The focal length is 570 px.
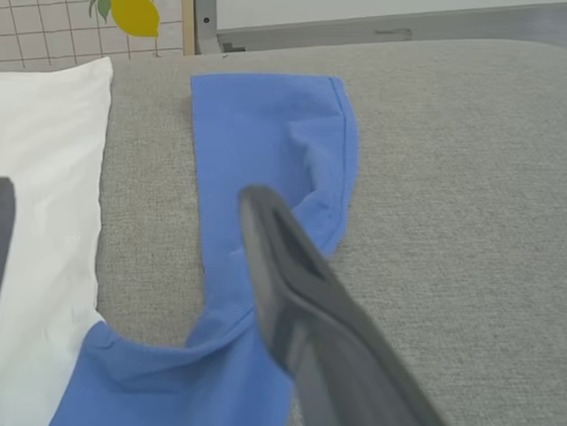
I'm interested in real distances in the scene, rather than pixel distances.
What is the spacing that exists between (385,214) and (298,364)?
0.26 m

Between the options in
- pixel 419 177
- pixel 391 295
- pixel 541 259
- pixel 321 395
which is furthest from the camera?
pixel 419 177

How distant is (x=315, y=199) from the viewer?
11.40 inches

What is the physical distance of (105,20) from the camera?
0.91m

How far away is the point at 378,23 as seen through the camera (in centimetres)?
120.4

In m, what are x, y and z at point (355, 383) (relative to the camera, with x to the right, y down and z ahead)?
(0.008, 0.020, 0.075)

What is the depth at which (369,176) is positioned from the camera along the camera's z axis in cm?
35.7

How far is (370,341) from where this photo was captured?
0.08 meters

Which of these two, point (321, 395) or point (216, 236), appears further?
point (216, 236)

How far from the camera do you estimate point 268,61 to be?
0.48 m

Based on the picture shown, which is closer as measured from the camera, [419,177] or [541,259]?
[541,259]

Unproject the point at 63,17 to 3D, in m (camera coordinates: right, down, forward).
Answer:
(-0.357, -0.328, 0.887)

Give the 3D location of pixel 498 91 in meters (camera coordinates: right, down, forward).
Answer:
(0.147, -0.087, 0.455)

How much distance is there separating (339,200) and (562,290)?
103mm

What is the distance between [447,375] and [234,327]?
0.09 m

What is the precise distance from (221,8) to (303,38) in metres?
0.18

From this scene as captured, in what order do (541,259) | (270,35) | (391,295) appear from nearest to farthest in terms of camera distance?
(391,295)
(541,259)
(270,35)

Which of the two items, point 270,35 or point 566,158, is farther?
point 270,35

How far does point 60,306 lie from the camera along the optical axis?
0.862ft

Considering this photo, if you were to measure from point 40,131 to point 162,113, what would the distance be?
0.09m

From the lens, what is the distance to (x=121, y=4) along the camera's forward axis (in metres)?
0.89

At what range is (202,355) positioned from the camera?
223 millimetres

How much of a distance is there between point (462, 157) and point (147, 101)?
0.670 feet
